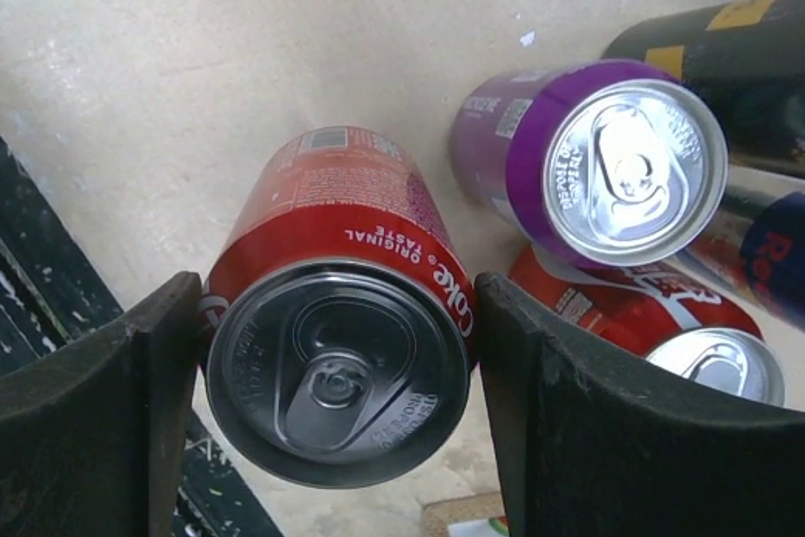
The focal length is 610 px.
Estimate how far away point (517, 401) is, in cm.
10.7
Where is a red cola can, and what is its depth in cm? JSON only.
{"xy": [339, 307], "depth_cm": 11.7}
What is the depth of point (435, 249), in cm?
12.7
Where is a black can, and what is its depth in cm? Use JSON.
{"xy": [753, 56], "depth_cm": 16.9}
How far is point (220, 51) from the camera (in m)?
0.271
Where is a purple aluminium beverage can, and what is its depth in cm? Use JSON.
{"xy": [601, 155], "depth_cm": 17.3}
